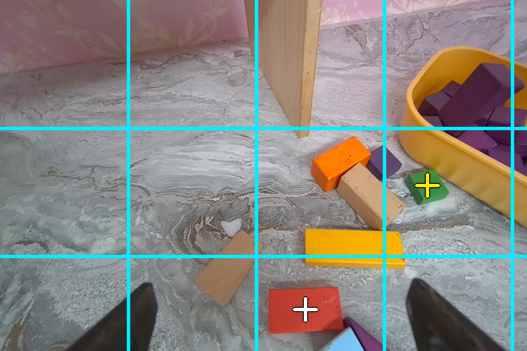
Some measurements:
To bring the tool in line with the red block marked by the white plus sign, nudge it right.
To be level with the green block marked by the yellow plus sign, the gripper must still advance 164 millimetres.
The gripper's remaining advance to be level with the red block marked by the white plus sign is 69 millimetres.
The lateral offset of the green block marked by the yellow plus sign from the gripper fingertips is 154 millimetres right.
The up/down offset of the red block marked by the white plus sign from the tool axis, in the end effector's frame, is 119 millimetres down.
